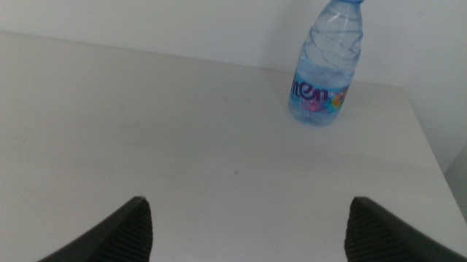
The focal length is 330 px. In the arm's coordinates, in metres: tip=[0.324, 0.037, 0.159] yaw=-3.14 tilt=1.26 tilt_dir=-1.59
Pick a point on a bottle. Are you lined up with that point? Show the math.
Bottle: pixel (330, 53)
Going straight down, the gripper lands: below the picture
Error right in the picture ≈ 0.099 m
Error up in the picture ≈ 0.258 m
Picture right, in the arm's axes = (cos(yaw), sin(yaw)) = (cos(-3.14), sin(-3.14)) = (-1.000, -0.002)
Picture up, in the arm's axes = (-sin(yaw), cos(yaw)) = (0.002, -1.000)
Move = error right × picture right + error up × picture up = 0.099 × (-1.000, -0.002) + 0.258 × (0.002, -1.000) = (-0.098, -0.258) m
Goal = tip + move = (0.324, 0.037) + (-0.098, -0.258) = (0.226, -0.221) m
Distance to move = √((-0.098)² + (-0.258)²) = 0.276 m
Lined up (within 0.02 m)? 0.276 ≥ 0.02, so no
